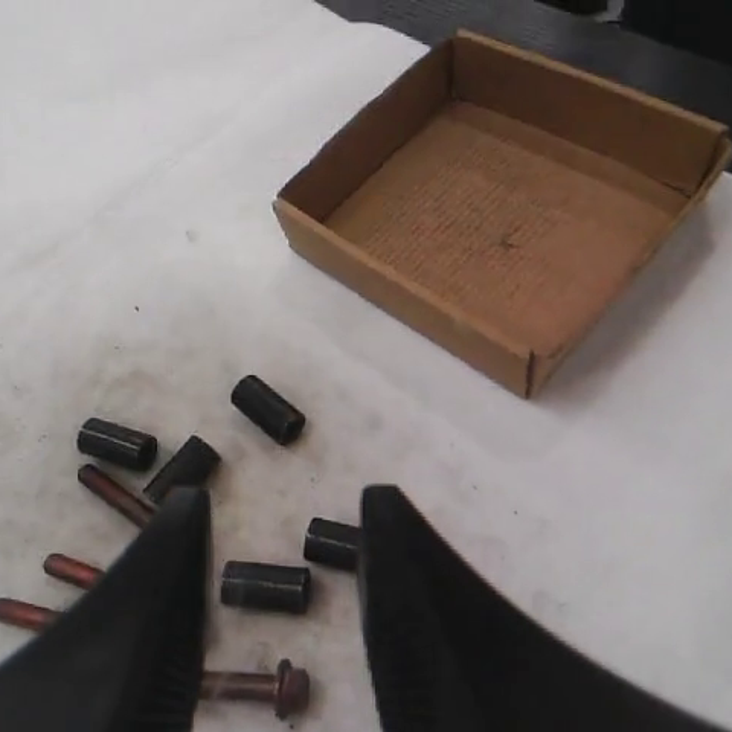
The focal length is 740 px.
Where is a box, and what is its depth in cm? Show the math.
Location: (516, 214)
Endpoints: (390, 313), (595, 75)
Size in pixels = sqrt((595 - 390)^2 + (313 - 75)^2) = 314 px
Actual size: about 15.9 cm
Distance from the camera = focal length * actual size / size in pixels = 740 * 15.9 / 314 = 37.5 cm
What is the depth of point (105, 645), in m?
0.073
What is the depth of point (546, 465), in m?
0.314
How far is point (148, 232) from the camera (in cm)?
43.2
